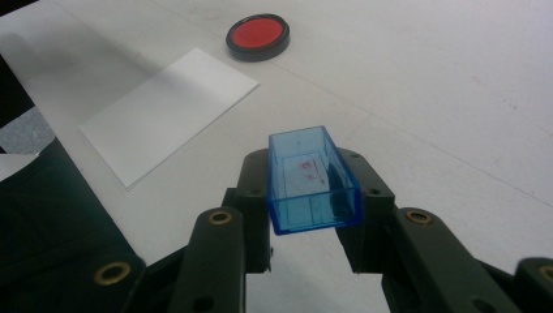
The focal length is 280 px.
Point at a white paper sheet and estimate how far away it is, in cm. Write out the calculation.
Pixel: (141, 128)
Endpoints: (103, 159), (222, 63)
Apparent size = √((222 − 103)² + (159 − 63)²) = 153 px
Actual size ≈ 14.7 cm
Depth = focal length × actual size / apparent size = 280 × 14.7 / 153 = 26.9 cm
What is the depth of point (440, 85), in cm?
24.2
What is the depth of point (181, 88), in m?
0.285
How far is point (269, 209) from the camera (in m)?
0.076
